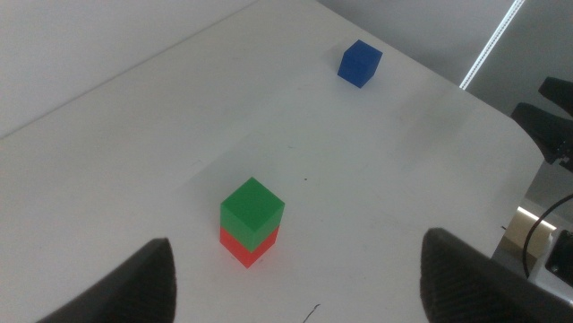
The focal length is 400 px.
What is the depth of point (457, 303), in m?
0.097
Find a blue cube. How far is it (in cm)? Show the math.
Location: (361, 58)
Endpoints: (349, 81), (369, 45)
Size in pixels = sqrt((369 - 349)**2 + (81 - 45)**2) = 41 px
True size ~ 7.2 cm
Depth = focal length * true size / size in pixels = 400 * 7.2 / 41 = 70.2 cm
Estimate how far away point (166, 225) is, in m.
0.536
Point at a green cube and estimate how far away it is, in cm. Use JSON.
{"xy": [252, 209], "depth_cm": 41.8}
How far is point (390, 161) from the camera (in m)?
0.646
